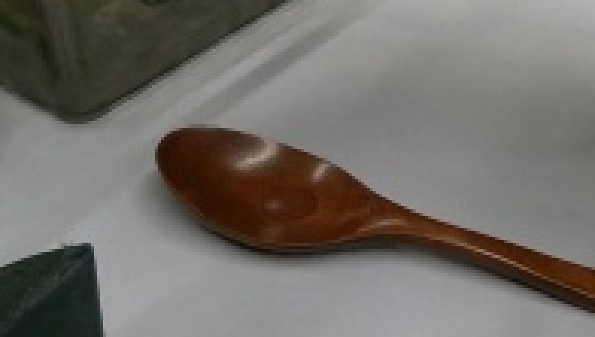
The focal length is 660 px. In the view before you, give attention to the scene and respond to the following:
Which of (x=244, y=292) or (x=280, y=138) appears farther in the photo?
(x=280, y=138)

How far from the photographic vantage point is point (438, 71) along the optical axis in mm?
280

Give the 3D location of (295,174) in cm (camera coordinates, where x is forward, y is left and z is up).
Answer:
(20.3, 0.0, -0.2)

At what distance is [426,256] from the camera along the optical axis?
0.199 meters

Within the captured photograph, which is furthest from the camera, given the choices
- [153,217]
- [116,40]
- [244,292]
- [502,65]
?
[502,65]

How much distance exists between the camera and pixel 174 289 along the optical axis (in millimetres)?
185

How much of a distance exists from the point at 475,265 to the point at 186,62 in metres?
0.141

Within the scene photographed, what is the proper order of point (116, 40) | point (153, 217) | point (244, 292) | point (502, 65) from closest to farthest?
1. point (244, 292)
2. point (153, 217)
3. point (116, 40)
4. point (502, 65)

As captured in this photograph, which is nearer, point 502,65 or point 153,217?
point 153,217

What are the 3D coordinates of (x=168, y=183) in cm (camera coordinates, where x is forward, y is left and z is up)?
(19.7, 3.7, -0.5)

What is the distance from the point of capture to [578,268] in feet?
0.617

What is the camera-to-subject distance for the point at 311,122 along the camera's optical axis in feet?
0.811

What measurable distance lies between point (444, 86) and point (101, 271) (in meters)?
0.156

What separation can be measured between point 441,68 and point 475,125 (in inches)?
1.60

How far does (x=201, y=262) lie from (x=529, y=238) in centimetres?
10.4

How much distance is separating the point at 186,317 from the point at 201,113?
0.298ft

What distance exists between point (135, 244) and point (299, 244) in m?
0.048

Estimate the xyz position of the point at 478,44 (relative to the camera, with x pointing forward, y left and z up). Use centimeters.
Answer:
(30.0, -8.3, 5.7)

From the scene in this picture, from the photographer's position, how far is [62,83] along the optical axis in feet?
0.745

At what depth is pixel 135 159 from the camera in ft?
0.741

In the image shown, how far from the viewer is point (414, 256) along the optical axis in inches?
7.83

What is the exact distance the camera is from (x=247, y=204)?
19.4 centimetres
